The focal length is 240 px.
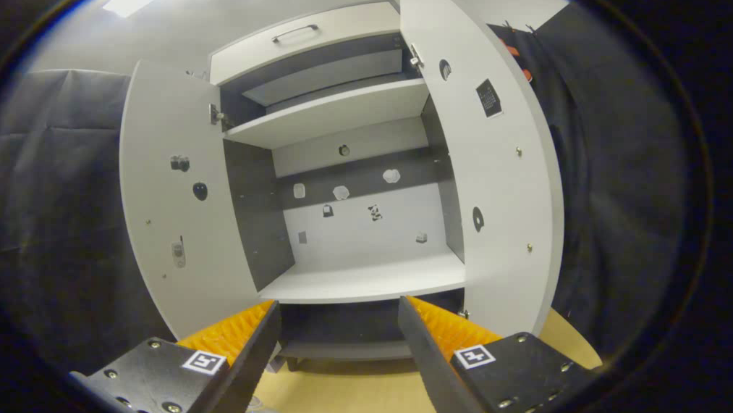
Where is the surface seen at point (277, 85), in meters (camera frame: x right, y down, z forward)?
(-0.243, -0.395, 0.546)

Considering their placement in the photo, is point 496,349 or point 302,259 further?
point 302,259

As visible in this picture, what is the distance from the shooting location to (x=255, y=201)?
0.553 meters

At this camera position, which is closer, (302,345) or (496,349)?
(496,349)

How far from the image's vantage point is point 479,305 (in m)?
0.318

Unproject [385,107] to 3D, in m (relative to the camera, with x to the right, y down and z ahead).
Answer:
(0.050, -0.258, 0.493)

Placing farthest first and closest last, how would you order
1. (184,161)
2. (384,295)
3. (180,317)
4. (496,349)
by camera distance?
(384,295) > (184,161) > (180,317) > (496,349)

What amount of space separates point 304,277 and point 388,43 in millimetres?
725

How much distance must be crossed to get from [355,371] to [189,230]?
51.6cm

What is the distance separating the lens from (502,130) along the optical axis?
0.183 m

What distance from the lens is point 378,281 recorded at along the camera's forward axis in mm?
523

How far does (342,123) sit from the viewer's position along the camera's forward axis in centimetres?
57.2

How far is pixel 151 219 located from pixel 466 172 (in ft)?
1.540

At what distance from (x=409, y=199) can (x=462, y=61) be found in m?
0.490

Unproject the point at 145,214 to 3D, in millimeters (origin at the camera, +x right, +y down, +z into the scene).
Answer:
(-306, 13, 213)

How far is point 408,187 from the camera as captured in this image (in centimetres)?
65.6

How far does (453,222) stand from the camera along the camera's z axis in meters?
0.540

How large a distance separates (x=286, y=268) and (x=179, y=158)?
49.1 cm

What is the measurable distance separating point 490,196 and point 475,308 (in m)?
0.229

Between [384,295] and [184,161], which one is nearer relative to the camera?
[184,161]

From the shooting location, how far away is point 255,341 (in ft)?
0.279

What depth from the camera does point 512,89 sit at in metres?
0.138

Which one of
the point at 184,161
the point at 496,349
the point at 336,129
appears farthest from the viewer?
the point at 336,129
